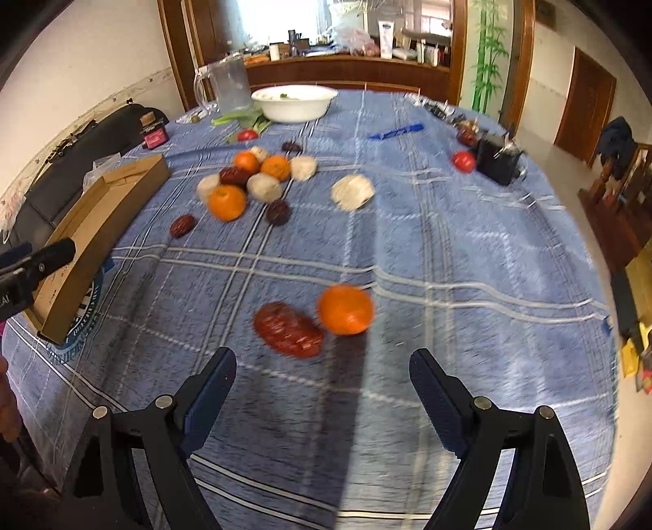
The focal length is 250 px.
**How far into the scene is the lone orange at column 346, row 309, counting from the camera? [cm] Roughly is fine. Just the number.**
14

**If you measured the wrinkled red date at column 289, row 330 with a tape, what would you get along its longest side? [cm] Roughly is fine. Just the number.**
5

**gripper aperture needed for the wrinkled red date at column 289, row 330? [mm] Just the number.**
29

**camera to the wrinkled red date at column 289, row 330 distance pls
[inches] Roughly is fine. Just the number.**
6

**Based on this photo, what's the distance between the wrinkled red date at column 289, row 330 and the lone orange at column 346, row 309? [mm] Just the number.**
34

